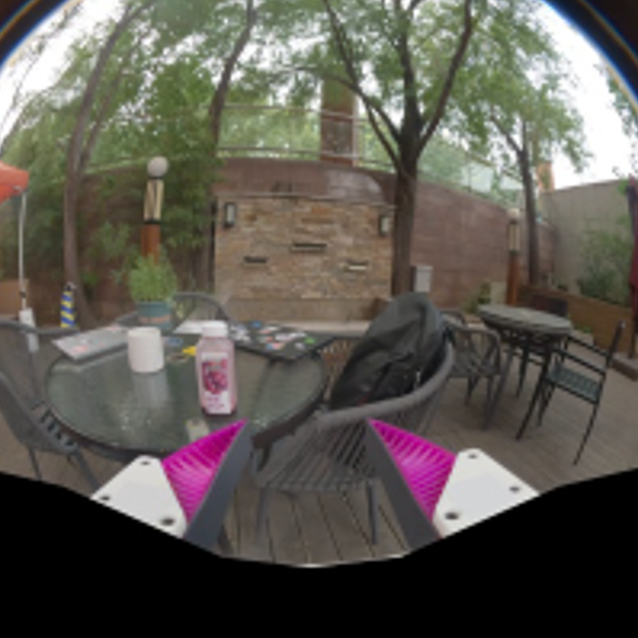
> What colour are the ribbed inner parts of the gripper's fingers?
They are bright pink.
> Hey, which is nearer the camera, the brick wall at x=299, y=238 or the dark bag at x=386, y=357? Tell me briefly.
The dark bag, by the look of it.
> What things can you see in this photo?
I can see outdoor tables and chairs, a bottle, a cup, a laptop, a potted plant, a bag, trees and a stone wall.
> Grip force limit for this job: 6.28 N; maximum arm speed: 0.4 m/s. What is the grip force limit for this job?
The grip force limit is 6.28 N.
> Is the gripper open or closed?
The gripper is open.
